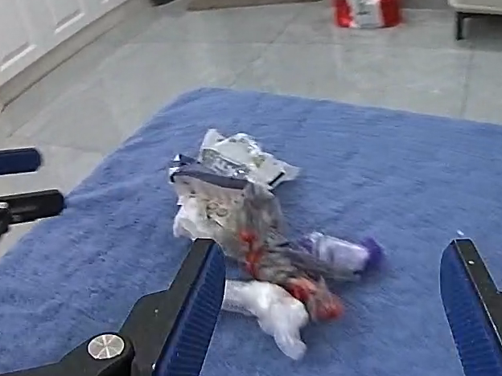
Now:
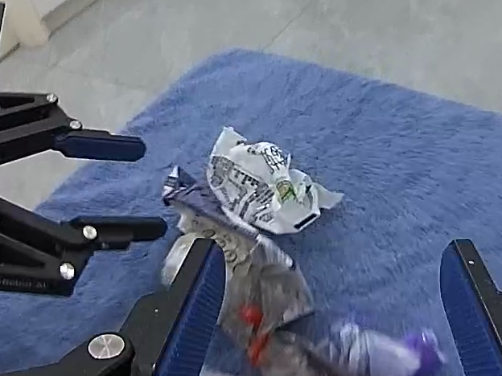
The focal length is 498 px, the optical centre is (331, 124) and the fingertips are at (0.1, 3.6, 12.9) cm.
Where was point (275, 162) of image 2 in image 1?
[250, 145]
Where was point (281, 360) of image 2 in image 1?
[271, 262]
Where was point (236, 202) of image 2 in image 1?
[223, 177]
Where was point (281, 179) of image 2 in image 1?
[255, 155]
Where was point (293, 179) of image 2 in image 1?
[264, 156]
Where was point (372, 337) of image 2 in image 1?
[334, 239]
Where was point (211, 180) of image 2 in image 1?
[203, 163]
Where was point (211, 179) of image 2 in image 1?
[203, 163]
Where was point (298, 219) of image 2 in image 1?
[270, 178]
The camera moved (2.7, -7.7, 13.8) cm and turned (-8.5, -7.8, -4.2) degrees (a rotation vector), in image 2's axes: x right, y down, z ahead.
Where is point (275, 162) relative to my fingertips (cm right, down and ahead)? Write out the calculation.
Match in image 1: (250, 145)
Lens distortion: small
With the camera's turn undone = (250, 145) rotated by (8.5, 7.8, 4.2) degrees = (320, 68)
Parallax in y = 68 - 162 = -94 px
Pixels from centre = 68 - 124 = -56 px
Depth = (focal length * move down - pixels from centre * move ahead) / parallax = (498 * (-7.7) - (-56) * 13.8) / (-94) = (-3834.6 - (-772.8)) / (-94) = -3061.8 / (-94) = 32.6 cm
Right of the camera = (x - centre x) * depth / focal length = (275 - 331) * 32.6 / 498 = -3.7 cm
Down from the camera = (y - centre y) * depth / focal length = (162 - 124) * 32.6 / 498 = 2.5 cm
Offset = (right, down, depth) - fingertips = (-3.7, 2.5, 32.6) - (0.1, 3.6, 12.9) = (-3.8, -1.1, 19.7) cm
Between the fingers? no
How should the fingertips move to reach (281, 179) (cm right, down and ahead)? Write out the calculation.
Match in image 1: (255, 155)
Lens distortion: small
With the camera's turn undone = (255, 155) rotated by (8.5, 7.8, 4.2) degrees = (324, 78)
Parallax in y = 78 - 179 = -101 px
Pixels from centre = 78 - 124 = -46 px
Depth = (focal length * move down - pixels from centre * move ahead) / parallax = (498 * (-7.7) - (-46) * 13.8) / (-101) = (-3834.6 - (-634.8)) / (-101) = -3199.8 / (-101) = 31.7 cm
Right of the camera = (x - centre x) * depth / focal length = (281 - 331) * 31.7 / 498 = -3.2 cm
Down from the camera = (y - centre y) * depth / focal length = (179 - 124) * 31.7 / 498 = 3.5 cm
Offset = (right, down, depth) - fingertips = (-3.2, 3.5, 31.7) - (0.1, 3.6, 12.9) = (-3.3, -0.1, 18.8) cm
Between the fingers? no
